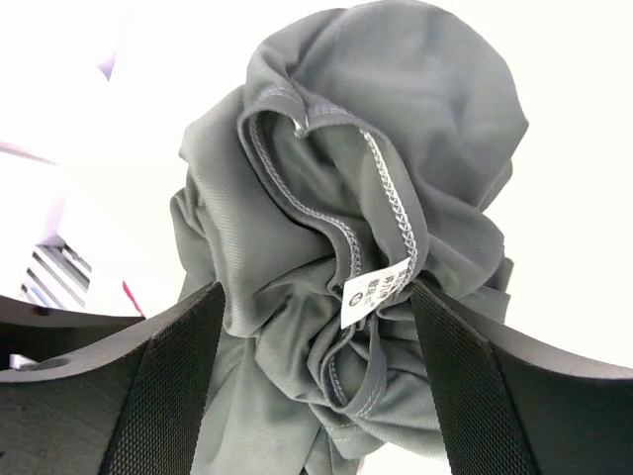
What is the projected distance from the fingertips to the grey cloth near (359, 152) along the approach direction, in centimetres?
5.1 centimetres from the fingertips.
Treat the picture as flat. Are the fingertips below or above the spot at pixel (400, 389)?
In the picture, the fingertips are above the spot at pixel (400, 389).
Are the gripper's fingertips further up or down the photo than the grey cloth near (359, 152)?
In the photo, the gripper's fingertips appear further down.
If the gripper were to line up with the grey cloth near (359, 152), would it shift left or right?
That's right.
